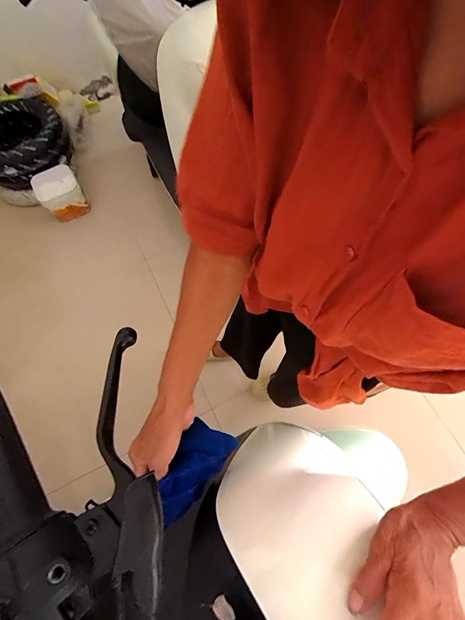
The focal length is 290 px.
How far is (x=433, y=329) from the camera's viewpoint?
18.0 centimetres

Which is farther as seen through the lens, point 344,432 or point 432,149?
point 344,432

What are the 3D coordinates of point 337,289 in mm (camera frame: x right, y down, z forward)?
(90, -18, 254)

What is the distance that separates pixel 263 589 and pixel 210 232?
0.358m

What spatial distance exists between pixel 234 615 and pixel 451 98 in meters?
0.433

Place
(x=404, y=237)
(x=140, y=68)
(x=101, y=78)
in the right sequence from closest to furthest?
(x=404, y=237)
(x=140, y=68)
(x=101, y=78)

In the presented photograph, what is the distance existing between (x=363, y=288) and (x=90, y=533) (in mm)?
255

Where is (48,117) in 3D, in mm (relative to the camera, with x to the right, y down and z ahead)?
(-933, -974, 1492)

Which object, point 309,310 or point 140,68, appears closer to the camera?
point 309,310

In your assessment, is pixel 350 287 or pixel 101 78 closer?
pixel 350 287

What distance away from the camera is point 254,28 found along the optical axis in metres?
0.171

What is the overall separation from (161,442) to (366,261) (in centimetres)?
27.8

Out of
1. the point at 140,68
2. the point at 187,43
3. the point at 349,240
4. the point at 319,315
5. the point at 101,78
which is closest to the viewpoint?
the point at 349,240

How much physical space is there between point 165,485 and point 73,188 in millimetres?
1620

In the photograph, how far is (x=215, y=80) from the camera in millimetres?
240

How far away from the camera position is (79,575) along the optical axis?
6.75 inches

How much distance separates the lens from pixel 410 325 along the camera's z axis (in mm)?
191

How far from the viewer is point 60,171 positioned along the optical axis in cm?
150.5

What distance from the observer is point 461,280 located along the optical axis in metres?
0.172

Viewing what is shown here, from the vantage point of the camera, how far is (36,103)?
1534 mm

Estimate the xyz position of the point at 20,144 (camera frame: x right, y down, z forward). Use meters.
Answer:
(-1.102, -0.859, 1.527)

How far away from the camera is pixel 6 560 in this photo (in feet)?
0.542

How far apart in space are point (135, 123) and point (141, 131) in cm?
3.5
